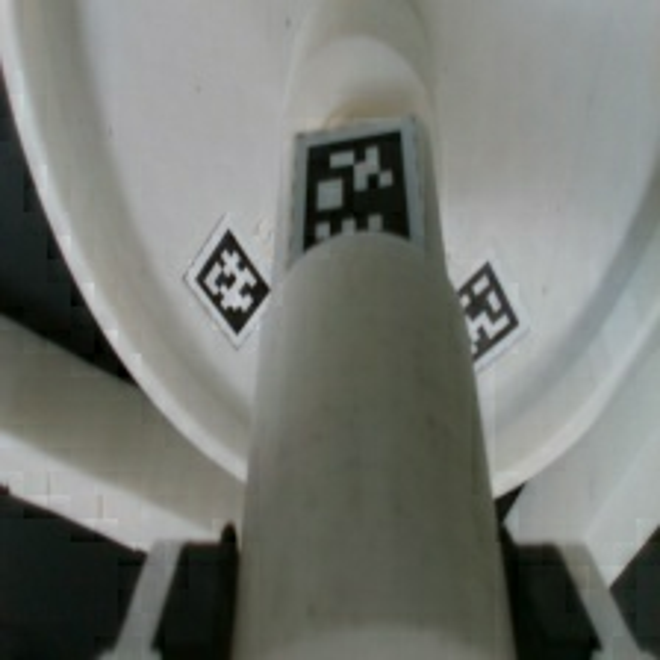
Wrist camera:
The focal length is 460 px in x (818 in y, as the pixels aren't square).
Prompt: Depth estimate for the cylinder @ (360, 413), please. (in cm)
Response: 7.3

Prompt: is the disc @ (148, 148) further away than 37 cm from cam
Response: no

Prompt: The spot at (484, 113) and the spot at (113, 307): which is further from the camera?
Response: spot at (113, 307)

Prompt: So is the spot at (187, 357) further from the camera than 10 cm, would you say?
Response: yes

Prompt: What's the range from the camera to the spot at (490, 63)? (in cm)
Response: 13.3

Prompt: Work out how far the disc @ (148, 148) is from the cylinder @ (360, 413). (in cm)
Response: 11.2

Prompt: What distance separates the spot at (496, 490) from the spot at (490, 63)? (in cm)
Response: 9.6

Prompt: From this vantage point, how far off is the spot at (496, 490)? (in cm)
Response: 18.4

